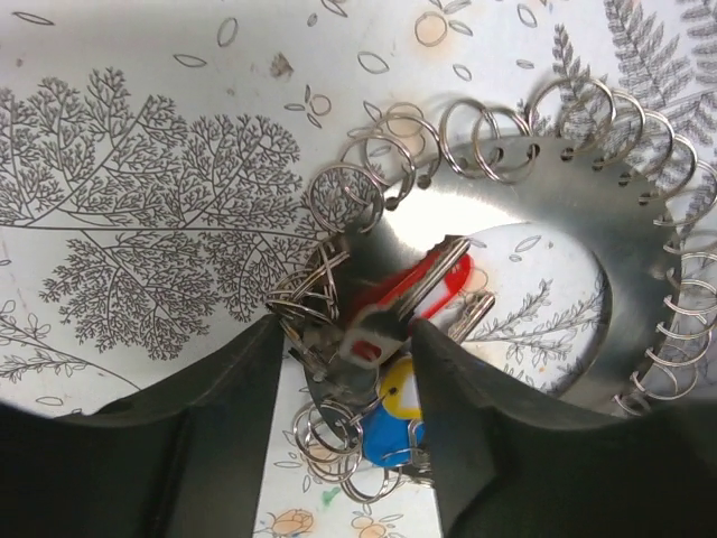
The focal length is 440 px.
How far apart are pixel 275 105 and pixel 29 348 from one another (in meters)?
0.113

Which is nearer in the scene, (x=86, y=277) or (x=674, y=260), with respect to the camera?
(x=86, y=277)

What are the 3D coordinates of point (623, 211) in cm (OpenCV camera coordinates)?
(9.2, -2.1, 14.6)

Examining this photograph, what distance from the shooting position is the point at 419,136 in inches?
5.07

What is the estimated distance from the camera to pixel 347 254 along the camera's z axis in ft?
0.462

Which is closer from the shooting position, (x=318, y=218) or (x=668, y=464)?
(x=668, y=464)

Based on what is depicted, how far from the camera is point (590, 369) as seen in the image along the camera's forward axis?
177 millimetres

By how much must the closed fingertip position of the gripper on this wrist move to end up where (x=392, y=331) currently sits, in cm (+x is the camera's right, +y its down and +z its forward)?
(1.5, 0.1, -0.6)

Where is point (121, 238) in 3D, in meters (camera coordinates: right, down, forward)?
(-0.069, -0.010, 0.131)

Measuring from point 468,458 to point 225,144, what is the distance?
10.0cm

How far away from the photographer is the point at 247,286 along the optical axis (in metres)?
0.143

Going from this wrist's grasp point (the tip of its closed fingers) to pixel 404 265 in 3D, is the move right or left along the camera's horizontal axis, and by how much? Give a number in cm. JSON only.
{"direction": "right", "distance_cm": 2.0}

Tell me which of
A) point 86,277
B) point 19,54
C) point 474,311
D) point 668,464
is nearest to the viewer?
point 668,464

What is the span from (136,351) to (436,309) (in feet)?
0.341

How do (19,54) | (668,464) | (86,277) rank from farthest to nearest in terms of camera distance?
(86,277) > (19,54) > (668,464)

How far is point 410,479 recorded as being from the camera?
19.2 cm

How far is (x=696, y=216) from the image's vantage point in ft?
0.498

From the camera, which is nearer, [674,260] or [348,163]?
[348,163]

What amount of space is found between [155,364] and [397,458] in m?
0.095

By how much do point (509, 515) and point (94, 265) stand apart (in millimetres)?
129

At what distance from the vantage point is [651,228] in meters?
0.151

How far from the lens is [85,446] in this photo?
4.4 cm

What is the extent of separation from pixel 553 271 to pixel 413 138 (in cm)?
7.1

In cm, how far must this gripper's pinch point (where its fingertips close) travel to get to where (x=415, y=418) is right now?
4.2

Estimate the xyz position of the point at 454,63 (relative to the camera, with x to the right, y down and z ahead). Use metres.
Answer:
(0.029, -0.058, 0.121)

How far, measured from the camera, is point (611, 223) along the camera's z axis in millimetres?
147

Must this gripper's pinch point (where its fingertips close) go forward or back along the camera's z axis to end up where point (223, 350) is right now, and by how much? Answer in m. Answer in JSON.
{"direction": "back", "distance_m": 0.042}
